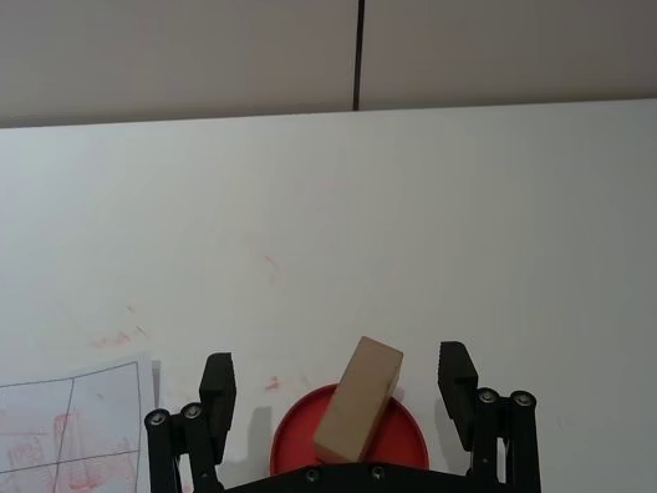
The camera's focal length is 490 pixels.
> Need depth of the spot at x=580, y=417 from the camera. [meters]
0.236 meters
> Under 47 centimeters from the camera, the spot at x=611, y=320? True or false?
true
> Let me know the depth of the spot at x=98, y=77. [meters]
0.330 meters
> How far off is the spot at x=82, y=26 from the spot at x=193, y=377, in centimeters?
23.1 centimeters
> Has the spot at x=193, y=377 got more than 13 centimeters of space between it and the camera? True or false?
true
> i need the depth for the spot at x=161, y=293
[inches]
10.6 inches
